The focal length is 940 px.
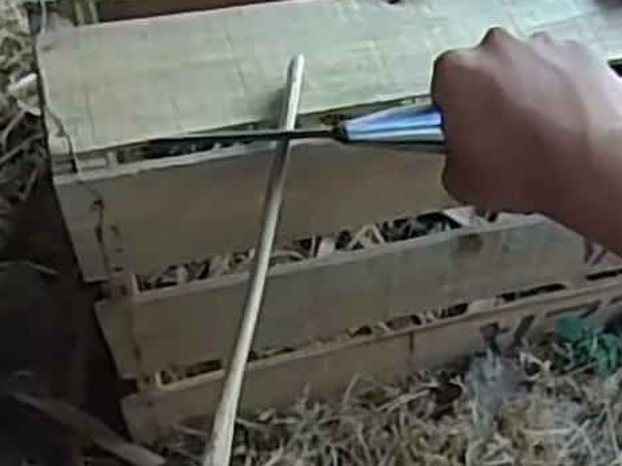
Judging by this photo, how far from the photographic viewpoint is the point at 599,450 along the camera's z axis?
0.75 meters

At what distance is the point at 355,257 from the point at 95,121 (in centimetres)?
19.8

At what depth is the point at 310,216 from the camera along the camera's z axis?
0.57 meters

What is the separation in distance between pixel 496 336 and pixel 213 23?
0.37 meters

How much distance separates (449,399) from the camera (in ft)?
2.45

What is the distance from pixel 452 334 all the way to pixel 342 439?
12.0 cm

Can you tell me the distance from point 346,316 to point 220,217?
0.14 metres

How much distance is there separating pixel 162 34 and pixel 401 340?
0.32 meters

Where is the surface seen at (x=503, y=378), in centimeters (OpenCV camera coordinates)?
(15.8, 11.9, 76.0)

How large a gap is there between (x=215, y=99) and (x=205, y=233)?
3.92 inches

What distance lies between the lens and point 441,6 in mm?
583

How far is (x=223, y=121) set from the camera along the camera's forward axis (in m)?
0.53

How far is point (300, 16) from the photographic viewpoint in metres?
0.57

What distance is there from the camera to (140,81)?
0.54 meters

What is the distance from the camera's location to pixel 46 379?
2.724ft

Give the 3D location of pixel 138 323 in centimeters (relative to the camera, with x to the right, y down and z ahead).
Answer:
(-11.0, 5.9, 65.2)

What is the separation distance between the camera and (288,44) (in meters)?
0.56

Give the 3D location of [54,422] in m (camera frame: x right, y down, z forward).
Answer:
(-0.203, 0.153, 0.816)
